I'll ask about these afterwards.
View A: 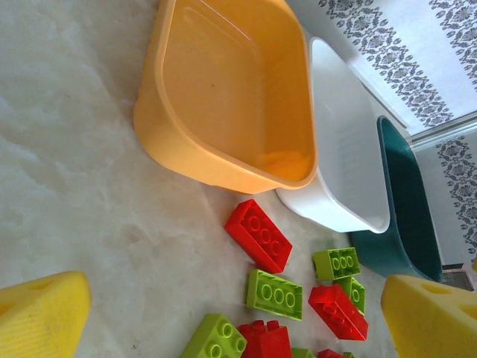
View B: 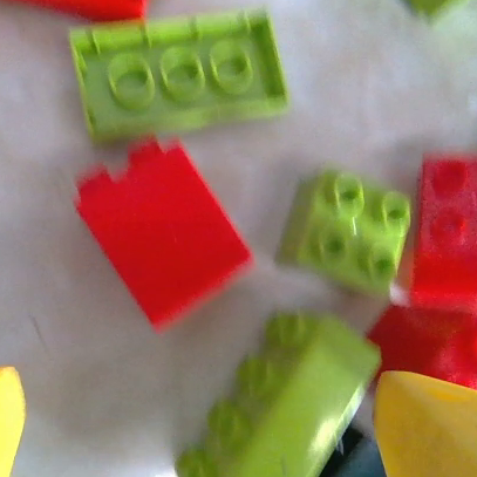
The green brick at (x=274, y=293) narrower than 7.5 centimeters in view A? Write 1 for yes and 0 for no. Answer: 1
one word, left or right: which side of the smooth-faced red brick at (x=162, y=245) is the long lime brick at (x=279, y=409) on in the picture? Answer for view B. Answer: right
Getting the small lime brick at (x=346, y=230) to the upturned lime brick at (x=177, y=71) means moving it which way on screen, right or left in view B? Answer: left
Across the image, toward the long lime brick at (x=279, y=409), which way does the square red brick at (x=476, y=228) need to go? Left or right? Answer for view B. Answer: left
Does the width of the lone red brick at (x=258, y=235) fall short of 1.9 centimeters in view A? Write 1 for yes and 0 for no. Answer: 0
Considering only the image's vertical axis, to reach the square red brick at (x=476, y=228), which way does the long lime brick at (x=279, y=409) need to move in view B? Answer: up
